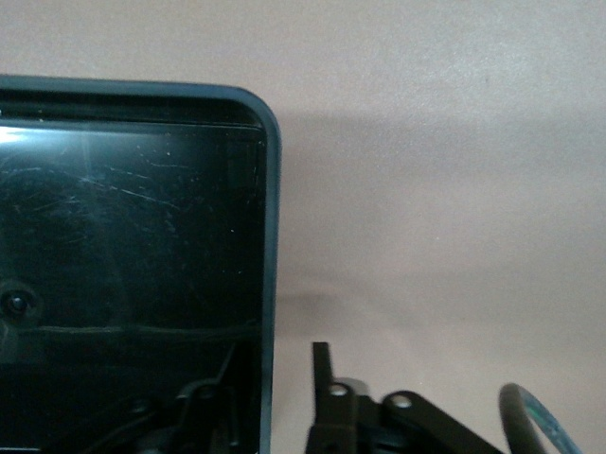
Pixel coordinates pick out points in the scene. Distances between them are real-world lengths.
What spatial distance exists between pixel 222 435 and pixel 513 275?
0.188 meters

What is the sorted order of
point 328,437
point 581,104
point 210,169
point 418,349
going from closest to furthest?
1. point 328,437
2. point 210,169
3. point 581,104
4. point 418,349

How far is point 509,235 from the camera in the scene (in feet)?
0.684

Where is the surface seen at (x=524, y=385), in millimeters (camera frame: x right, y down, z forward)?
(141, 101, 233)

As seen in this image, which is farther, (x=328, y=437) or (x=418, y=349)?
(x=418, y=349)

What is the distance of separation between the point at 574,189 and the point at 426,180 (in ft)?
0.273

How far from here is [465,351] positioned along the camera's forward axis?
0.228m

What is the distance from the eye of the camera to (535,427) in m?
0.237

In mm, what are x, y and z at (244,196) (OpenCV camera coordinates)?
(-27, -14, 165)

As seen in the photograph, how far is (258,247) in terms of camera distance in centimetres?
17.1

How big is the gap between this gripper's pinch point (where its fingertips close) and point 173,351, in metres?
0.061

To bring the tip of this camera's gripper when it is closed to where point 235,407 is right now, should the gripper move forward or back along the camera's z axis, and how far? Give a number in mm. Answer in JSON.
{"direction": "back", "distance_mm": 40}

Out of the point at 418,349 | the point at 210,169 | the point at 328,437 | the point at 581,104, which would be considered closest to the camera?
the point at 328,437

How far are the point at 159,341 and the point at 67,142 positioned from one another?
0.340ft

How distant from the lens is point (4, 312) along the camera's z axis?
0.183 m

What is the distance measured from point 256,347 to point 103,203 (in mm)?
96

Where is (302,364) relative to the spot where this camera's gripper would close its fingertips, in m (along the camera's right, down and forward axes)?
(0.009, 0.026, 0.066)

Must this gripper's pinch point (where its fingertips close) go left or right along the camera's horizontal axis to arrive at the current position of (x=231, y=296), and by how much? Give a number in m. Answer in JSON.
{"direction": "left", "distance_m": 0.025}

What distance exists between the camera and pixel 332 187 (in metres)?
0.201

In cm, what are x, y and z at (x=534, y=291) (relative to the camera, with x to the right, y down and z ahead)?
(13.7, 3.8, 21.8)

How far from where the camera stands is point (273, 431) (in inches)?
9.48

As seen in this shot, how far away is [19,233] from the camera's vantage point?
0.565 feet

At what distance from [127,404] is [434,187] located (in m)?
0.172

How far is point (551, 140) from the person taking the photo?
0.194 metres

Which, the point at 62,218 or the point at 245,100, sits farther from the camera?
the point at 62,218

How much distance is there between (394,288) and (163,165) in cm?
14.3

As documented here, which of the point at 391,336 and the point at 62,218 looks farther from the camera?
the point at 391,336
